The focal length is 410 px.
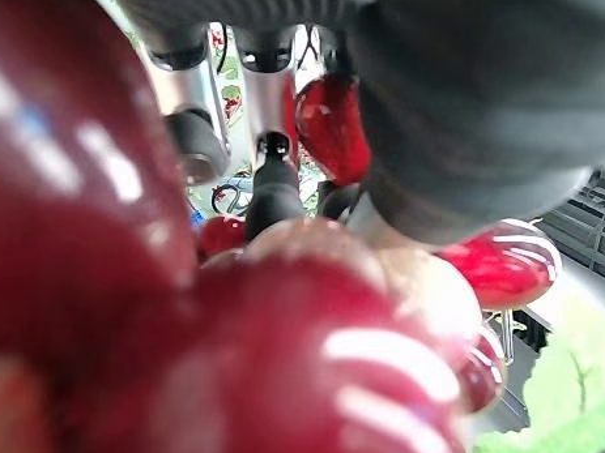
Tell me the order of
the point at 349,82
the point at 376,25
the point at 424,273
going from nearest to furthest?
1. the point at 376,25
2. the point at 424,273
3. the point at 349,82

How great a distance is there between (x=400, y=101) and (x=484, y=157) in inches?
0.60

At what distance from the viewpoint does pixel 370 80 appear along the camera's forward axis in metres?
0.065

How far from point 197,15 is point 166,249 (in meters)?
0.047

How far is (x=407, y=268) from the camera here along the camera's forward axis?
0.089 meters

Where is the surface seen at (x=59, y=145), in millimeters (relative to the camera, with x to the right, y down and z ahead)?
(-36, -12, 64)

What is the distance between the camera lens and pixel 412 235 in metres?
0.086

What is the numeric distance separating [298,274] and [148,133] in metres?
0.036

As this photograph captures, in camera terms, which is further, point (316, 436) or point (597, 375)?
point (597, 375)

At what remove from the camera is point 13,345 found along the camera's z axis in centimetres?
6.5

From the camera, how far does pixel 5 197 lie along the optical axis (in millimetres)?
60

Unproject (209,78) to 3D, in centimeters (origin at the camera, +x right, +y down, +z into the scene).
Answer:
(-2.8, -4.5, 13.5)

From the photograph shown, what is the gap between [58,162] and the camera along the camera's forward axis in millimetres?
64

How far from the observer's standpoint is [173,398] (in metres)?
0.065

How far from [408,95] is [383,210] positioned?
0.029 metres

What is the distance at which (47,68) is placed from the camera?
0.214 feet

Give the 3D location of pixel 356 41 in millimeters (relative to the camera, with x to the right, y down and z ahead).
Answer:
(8, -27, 64)

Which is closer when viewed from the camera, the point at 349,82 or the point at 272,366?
the point at 272,366

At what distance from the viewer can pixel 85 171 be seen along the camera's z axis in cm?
6.5

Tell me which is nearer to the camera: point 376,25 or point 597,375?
point 376,25

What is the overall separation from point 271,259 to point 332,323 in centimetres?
1.9

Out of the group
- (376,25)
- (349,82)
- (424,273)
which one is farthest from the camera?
(349,82)

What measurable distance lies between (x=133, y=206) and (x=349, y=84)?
0.270 ft
